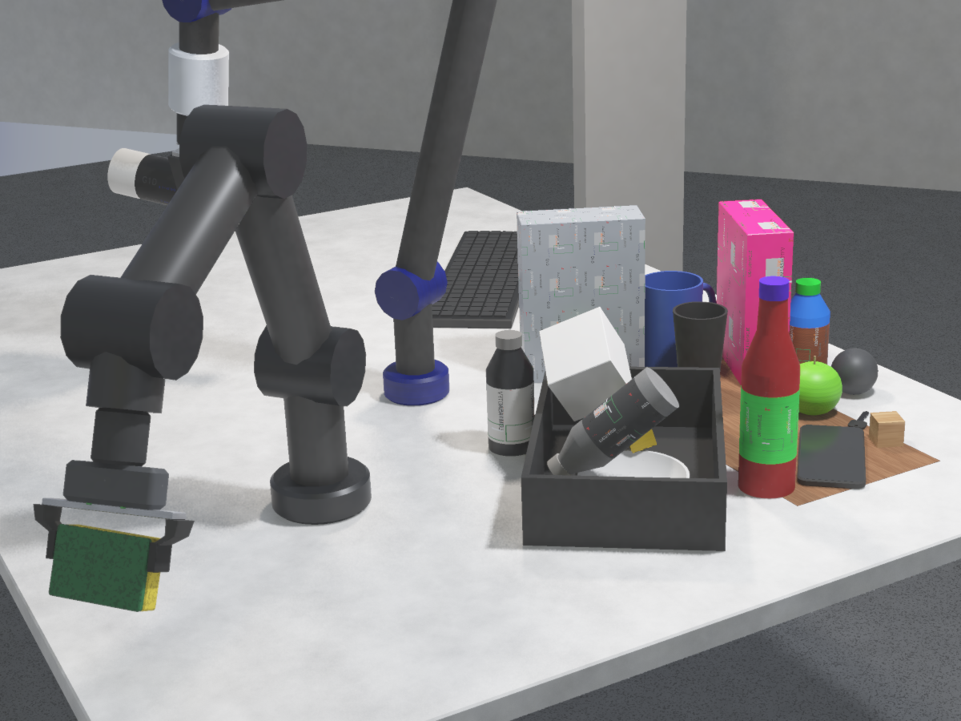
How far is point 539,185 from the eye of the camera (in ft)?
17.410

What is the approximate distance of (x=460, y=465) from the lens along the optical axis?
1.677 metres

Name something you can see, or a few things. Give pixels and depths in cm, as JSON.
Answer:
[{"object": "box", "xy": [584, 362], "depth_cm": 159.3}, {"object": "key", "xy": [859, 421], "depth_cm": 174.1}]

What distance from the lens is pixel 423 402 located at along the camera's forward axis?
183.6 centimetres

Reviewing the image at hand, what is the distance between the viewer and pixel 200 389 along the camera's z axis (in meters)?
1.914

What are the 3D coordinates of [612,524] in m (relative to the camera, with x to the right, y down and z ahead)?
(0.130, 0.161, 1.474)

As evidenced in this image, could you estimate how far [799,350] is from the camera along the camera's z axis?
1846 mm

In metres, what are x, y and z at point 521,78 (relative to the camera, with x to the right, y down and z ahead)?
(0.153, -1.049, 5.560)

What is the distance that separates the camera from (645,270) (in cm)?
230.9

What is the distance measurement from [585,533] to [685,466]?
0.545ft

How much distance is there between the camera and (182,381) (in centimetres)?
194.2

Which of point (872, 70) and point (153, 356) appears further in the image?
point (872, 70)

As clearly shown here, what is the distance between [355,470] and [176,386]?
43.3 cm

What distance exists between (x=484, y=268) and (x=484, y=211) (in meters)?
0.389

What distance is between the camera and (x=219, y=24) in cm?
602.4

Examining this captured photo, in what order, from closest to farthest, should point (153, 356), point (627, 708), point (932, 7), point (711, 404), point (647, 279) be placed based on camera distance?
1. point (153, 356)
2. point (711, 404)
3. point (647, 279)
4. point (627, 708)
5. point (932, 7)

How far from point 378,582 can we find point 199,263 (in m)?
0.364

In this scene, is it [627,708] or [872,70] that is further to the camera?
[872,70]
